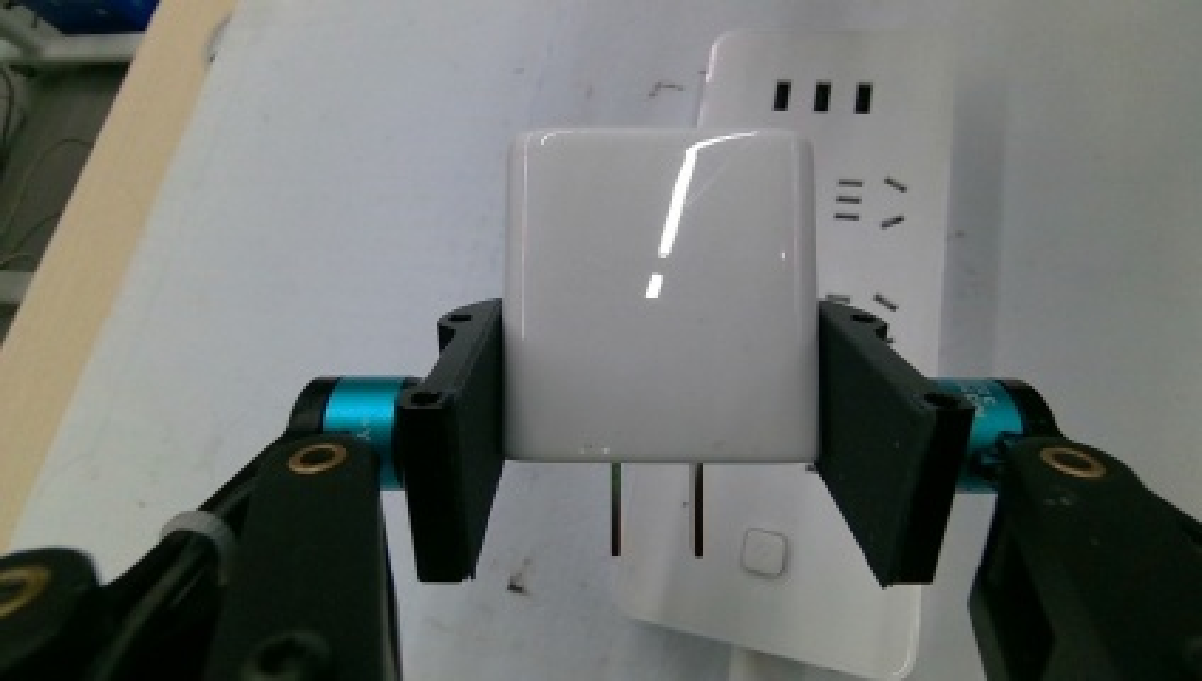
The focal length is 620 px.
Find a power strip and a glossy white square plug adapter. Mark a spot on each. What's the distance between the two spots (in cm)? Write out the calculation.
Power strip: pixel (778, 594), depth ≈ 17.7 cm
Glossy white square plug adapter: pixel (661, 288), depth ≈ 9.3 cm
Gap in the image plane ≈ 9.1 cm
Depth gap = 17.7 − 9.3 = 8.4 cm
Distance = √(gap in the image plane² + depth gap²) = √(9.1² + 8.4²) = 12.4 cm
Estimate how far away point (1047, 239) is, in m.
0.216
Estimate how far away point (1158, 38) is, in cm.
22.8
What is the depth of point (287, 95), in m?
0.322
